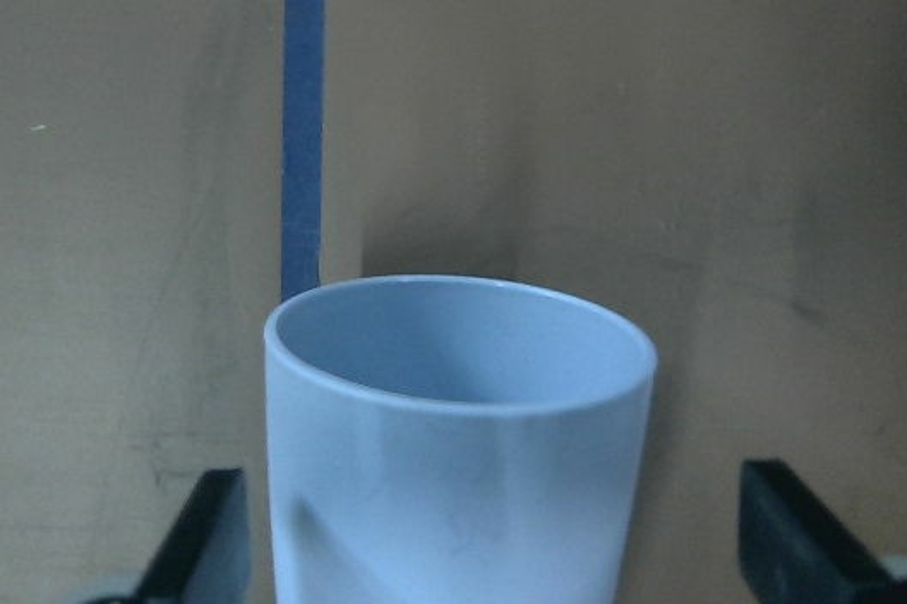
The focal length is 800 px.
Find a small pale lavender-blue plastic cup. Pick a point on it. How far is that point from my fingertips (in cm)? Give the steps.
Where the fingertips would meet: pixel (488, 481), depth ≈ 16.0 cm
Small pale lavender-blue plastic cup: pixel (456, 419), depth ≈ 12.9 cm
Forward = object depth - fingertip depth = 12.9 - 16.0 = -3.1 cm
Right of the fingertips ≈ -0.7 cm
Down from the fingertips ≈ -2.1 cm
Straight-line distance = √(forward² + right² + down²) = √((-3.1)² + (-0.7)² + (-2.1)²) = 3.8 cm
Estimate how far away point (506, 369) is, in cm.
19.8
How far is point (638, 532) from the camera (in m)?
0.208
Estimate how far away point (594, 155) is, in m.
0.199
